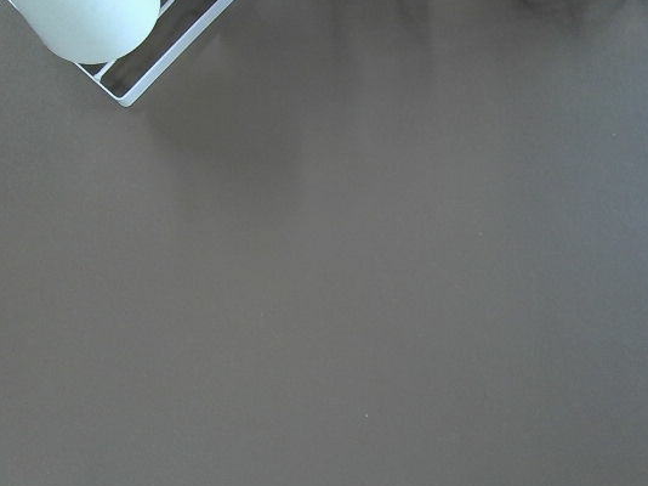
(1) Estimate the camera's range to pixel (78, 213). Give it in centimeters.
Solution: 38.9
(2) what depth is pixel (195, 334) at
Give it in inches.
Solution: 14.9
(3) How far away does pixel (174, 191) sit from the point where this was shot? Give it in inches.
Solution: 15.3
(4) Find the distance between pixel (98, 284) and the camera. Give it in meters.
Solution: 0.383
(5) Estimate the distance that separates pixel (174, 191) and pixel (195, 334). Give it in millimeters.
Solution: 99
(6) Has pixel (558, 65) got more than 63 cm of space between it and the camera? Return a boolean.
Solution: false
